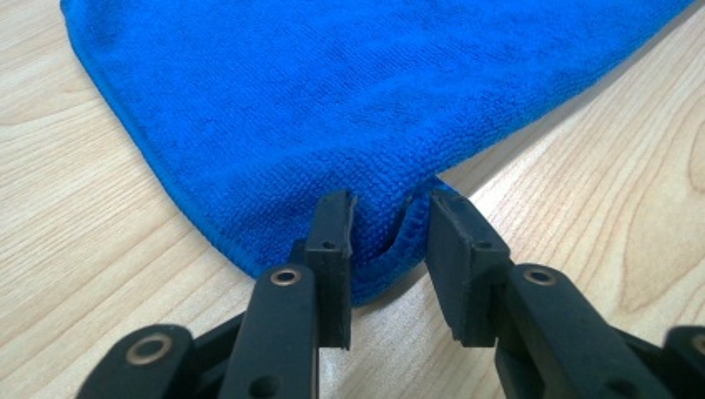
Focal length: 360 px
Comparing the cloth at x=333, y=100 with the spot at x=120, y=52, the object at greater depth is the spot at x=120, y=52.
Comparing the spot at x=301, y=133 with the spot at x=22, y=77, the object at greater depth is the spot at x=22, y=77.
Comparing the spot at x=85, y=128 with the spot at x=534, y=150, the object at greater depth is the spot at x=85, y=128.
Comparing the spot at x=423, y=374 with the spot at x=569, y=85, the object at greater depth is the spot at x=569, y=85.
Measured in 3D, the distance from the spot at x=569, y=85 to the cloth at x=333, y=100 is 10 cm.
